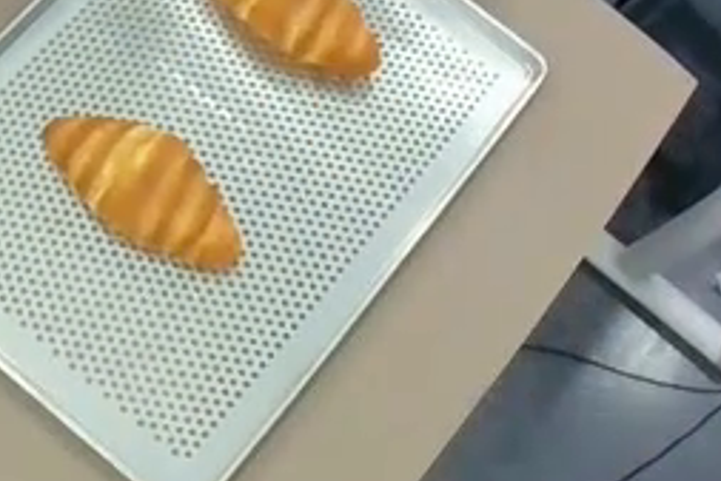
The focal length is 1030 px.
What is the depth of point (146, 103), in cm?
69.3
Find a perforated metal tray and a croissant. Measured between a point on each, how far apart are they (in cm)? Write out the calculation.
Perforated metal tray: pixel (169, 365), depth ≈ 64.4 cm
Croissant: pixel (138, 175), depth ≈ 62.9 cm
Difference across the image ≈ 12.0 cm
Depth difference = 64.4 - 62.9 = 1.5 cm
Total distance = sqrt(difference across the image^2 + depth difference^2) = sqrt(12.0^2 + 1.5^2) = 12.1 cm
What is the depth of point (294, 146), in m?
0.69
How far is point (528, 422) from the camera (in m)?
1.55
